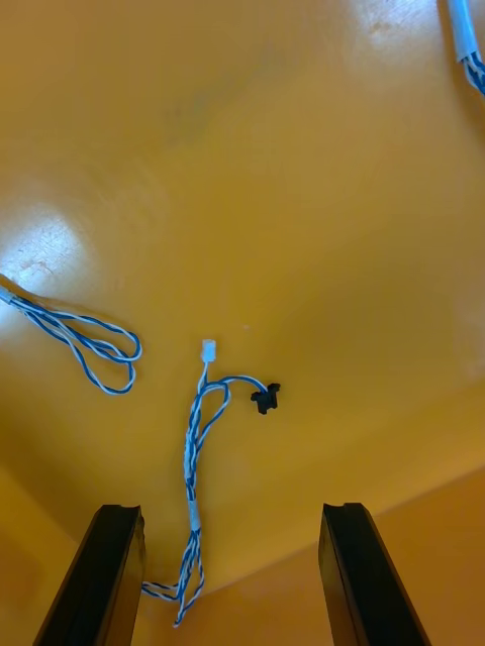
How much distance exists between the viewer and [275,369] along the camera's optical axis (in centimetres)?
17.1

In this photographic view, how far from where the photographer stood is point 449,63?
133mm

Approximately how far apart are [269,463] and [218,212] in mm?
117

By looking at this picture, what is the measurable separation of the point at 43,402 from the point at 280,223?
0.415ft

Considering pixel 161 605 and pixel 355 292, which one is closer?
pixel 355 292

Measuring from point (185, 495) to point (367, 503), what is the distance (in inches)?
3.56

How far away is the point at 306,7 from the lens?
0.419 ft

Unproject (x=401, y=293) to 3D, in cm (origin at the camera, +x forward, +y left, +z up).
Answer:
(16.1, -6.8, 1.2)

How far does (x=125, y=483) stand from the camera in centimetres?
19.0

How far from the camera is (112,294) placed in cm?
15.8

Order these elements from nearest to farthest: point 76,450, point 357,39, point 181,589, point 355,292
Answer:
point 357,39, point 355,292, point 76,450, point 181,589

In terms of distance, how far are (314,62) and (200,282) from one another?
3.39 inches

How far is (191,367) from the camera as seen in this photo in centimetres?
17.0

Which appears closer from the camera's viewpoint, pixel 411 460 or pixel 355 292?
pixel 355 292

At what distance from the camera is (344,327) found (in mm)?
165

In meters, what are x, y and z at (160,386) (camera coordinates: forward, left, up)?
(0.173, 0.032, -0.027)

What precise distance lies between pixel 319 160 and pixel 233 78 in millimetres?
41

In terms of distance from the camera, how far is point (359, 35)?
0.13 meters

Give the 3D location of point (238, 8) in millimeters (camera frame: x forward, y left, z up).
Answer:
(128, -2, 102)

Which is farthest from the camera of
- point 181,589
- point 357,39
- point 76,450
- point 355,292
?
point 181,589

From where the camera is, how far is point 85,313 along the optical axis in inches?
6.31

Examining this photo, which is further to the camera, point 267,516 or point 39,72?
point 267,516

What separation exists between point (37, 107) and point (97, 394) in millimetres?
112
